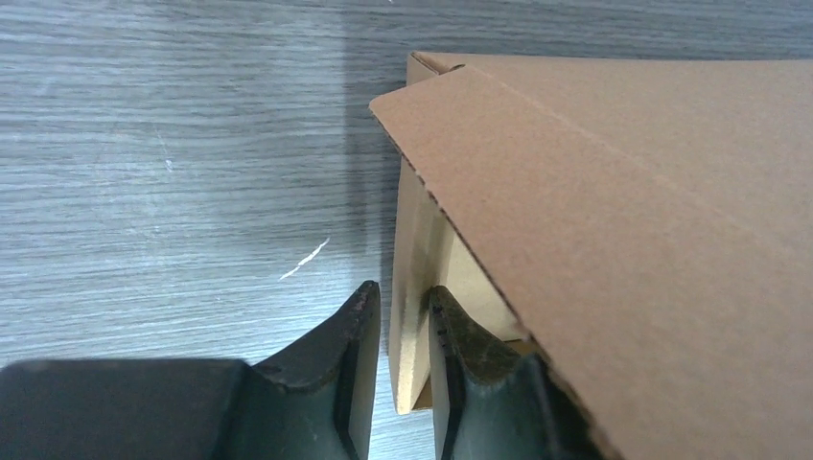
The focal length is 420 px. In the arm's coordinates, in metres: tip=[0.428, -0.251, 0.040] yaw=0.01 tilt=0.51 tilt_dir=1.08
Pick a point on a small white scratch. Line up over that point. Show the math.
Small white scratch: at (326, 241)
Where the gripper would land: (399, 282)
Gap right in the picture ≈ -0.024 m
Gap up in the picture ≈ 0.010 m
Picture right, in the arm's axes = (cos(yaw), sin(yaw)) = (cos(0.01), sin(0.01)) = (1.000, 0.010)
Picture up, in the arm's axes = (-sin(yaw), cos(yaw)) = (-0.010, 1.000)
Move = gap right × picture right + gap up × picture up = -0.024 × (1.000, 0.010) + 0.010 × (-0.010, 1.000) = (-0.024, 0.010) m
New position = tip + move = (0.428, -0.251) + (-0.024, 0.010) = (0.404, -0.241) m
Length of the move = √((-0.024)² + 0.010²) = 0.026 m
Lined up already (within 0.02 m)? 0.026 ≥ 0.02, so no
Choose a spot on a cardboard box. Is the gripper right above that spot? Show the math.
Cardboard box: at (614, 172)
Where the gripper would land: (399, 282)
Gap right in the picture ≈ 0.022 m
Gap up in the picture ≈ 0.059 m
Picture right, in the arm's axes = (cos(yaw), sin(yaw)) = (cos(0.01), sin(0.01)) = (1.000, 0.010)
Picture up, in the arm's axes = (-sin(yaw), cos(yaw)) = (-0.010, 1.000)
Move = gap right × picture right + gap up × picture up = 0.022 × (1.000, 0.010) + 0.059 × (-0.010, 1.000) = (0.021, 0.059) m
New position = tip + move = (0.428, -0.251) + (0.021, 0.059) = (0.449, -0.192) m
Length of the move = √(0.021² + 0.059²) = 0.063 m
Lined up (within 0.02 m)? 0.063 ≥ 0.02, so no
